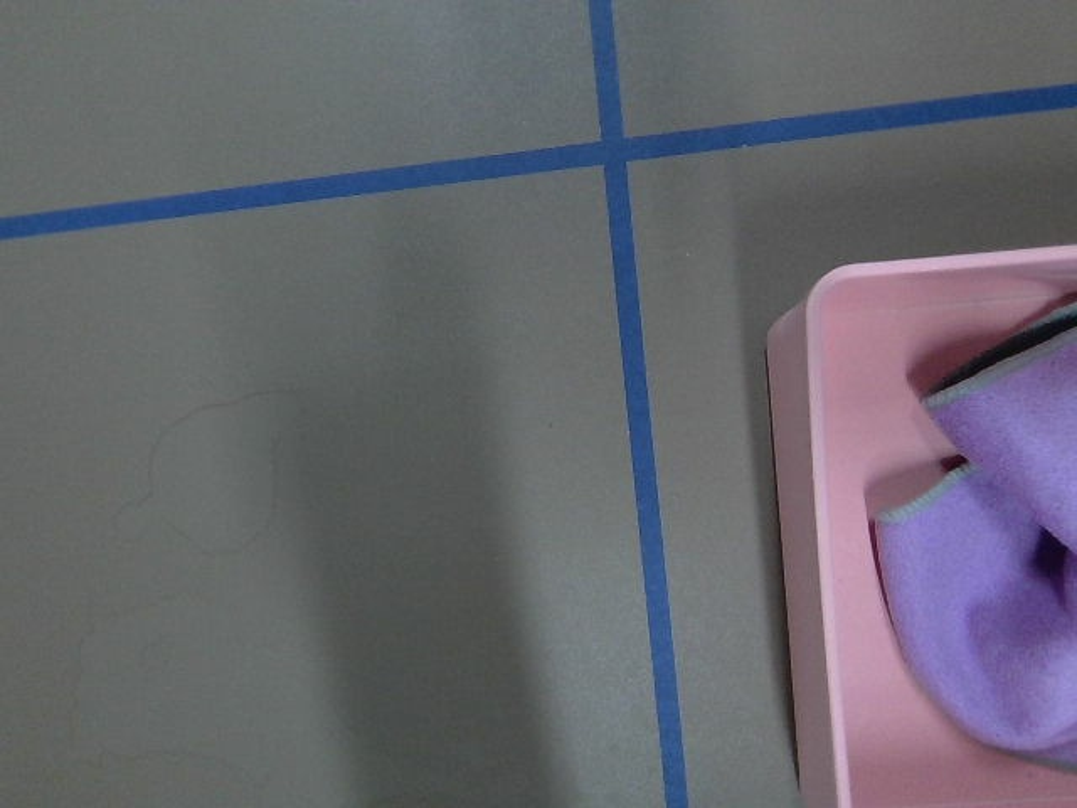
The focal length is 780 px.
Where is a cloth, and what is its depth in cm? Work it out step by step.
Position in the image: (992, 590)
Endpoints: (976, 359), (976, 738)
Span in the image = 738 - 359 = 379 px
Physical span ≈ 16.0 cm
Distance = focal length * physical span / span in the image = 780 * 16.0 / 379 = 32.9 cm
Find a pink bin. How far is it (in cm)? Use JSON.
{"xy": [857, 438], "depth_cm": 34.0}
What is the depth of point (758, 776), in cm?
35.1
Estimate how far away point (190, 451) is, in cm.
36.3
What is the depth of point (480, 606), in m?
0.357
